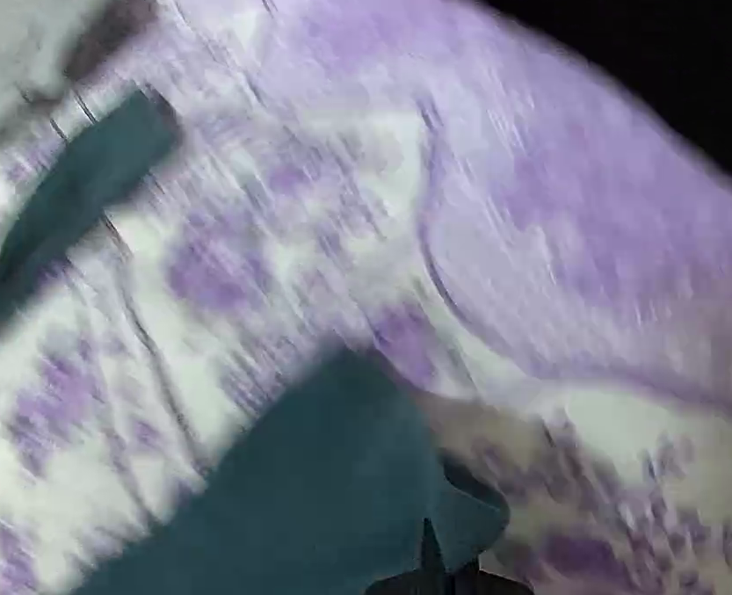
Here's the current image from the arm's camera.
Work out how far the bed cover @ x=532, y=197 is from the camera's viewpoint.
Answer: 18.1 centimeters.
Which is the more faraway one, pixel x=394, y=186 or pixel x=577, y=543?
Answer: Pixel x=394, y=186.
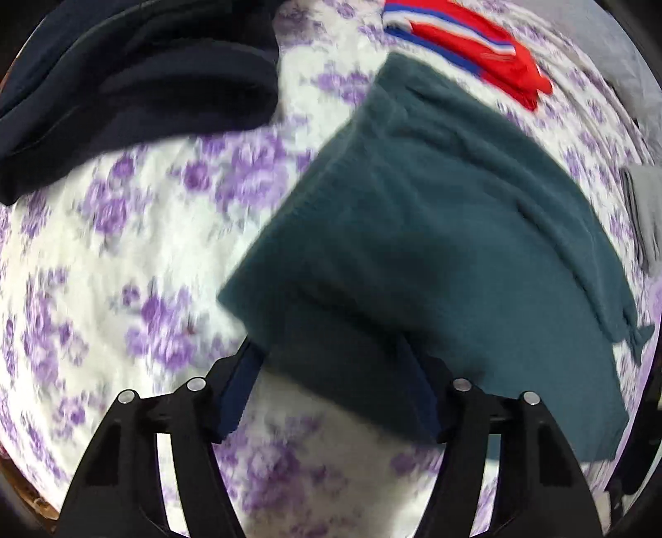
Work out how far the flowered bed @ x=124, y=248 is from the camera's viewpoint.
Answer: 10.3 centimeters.
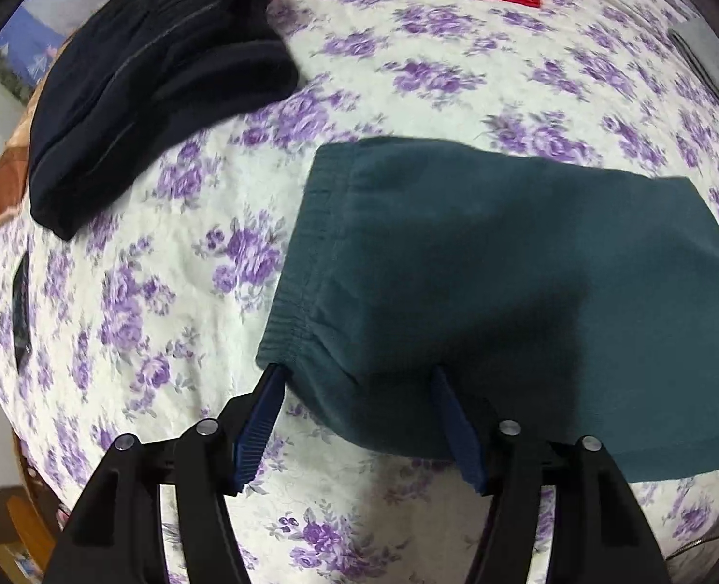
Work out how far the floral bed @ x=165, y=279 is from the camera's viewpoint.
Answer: 14.3 centimeters.
